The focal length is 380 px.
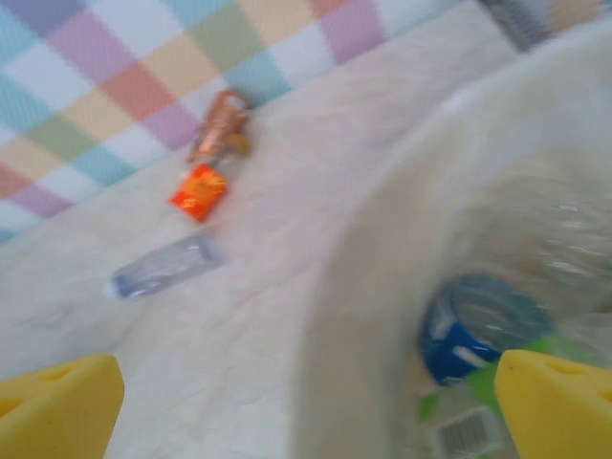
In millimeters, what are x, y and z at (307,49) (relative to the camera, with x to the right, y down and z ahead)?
(10, -292, 602)

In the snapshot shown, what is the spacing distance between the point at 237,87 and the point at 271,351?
43.6cm

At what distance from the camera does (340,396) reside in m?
0.143

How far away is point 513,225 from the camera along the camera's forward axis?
19.4 centimetres

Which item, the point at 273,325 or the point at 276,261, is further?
the point at 276,261

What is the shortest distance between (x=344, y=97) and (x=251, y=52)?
0.539ft

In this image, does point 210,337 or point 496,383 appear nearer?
point 496,383

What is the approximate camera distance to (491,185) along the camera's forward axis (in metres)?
0.174

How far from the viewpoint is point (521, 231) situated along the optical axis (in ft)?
0.648

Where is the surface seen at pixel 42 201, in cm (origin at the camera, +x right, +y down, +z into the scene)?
(-53.7, -6.1, 77.3)

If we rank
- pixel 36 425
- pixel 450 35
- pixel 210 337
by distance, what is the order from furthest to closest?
pixel 450 35, pixel 210 337, pixel 36 425

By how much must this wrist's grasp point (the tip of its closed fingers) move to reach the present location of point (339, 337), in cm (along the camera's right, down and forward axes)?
(1.3, 0.6, 5.3)

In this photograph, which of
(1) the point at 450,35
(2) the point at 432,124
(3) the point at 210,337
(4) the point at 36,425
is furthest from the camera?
(1) the point at 450,35

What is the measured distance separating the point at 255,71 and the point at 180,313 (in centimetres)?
40.2

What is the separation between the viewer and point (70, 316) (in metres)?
0.637

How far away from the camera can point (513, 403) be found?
0.086 meters

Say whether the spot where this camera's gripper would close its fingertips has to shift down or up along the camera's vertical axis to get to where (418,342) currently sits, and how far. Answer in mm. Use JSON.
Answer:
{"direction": "down", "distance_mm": 28}

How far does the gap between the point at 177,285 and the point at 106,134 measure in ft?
1.043

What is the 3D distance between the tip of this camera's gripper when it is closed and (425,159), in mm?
95

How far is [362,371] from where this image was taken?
0.523 feet

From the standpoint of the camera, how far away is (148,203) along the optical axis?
67.7 cm

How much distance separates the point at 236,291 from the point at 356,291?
384 mm

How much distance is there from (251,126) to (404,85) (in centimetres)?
26.0

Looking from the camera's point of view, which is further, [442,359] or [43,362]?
[43,362]

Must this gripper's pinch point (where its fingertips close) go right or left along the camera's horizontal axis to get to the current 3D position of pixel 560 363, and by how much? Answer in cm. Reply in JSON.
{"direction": "right", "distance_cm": 5.5}

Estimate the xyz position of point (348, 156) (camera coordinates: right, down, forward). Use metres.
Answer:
(0.067, -0.105, 0.532)

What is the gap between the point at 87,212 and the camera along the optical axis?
29.35 inches
